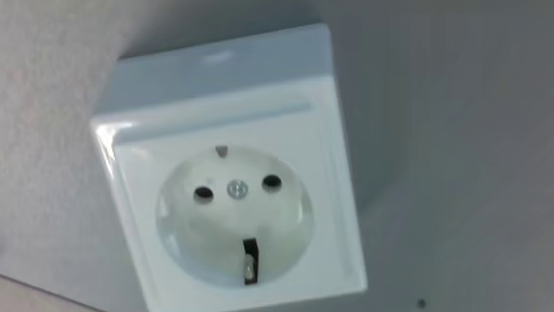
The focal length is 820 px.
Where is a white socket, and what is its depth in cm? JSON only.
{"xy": [221, 140], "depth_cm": 19.1}
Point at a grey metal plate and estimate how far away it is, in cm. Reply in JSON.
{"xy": [518, 64], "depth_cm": 23.3}
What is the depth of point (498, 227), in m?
0.258
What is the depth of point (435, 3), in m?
0.224
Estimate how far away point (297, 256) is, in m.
0.208
